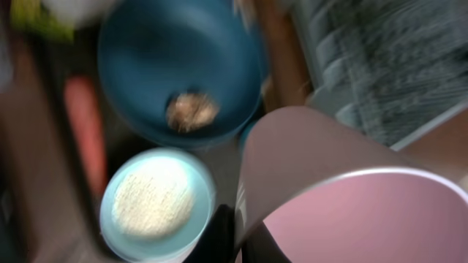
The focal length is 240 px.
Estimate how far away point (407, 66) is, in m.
0.510
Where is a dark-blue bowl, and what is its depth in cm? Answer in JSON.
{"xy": [179, 47], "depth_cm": 32.5}
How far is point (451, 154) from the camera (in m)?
0.635
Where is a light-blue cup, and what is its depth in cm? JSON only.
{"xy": [137, 249], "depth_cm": 26.5}
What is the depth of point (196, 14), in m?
0.321
